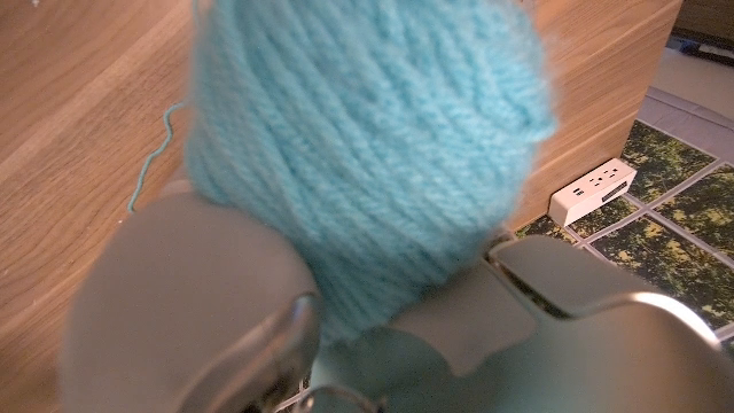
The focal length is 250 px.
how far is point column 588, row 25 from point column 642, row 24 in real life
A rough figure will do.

Best guess: 9 cm.

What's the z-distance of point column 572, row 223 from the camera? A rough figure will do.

Somewhere near 55 cm.

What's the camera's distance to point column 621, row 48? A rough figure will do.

33 cm or so.

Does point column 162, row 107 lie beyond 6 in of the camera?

yes

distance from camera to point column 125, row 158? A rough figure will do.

It's 25 cm away.

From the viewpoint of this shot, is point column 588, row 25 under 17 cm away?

no

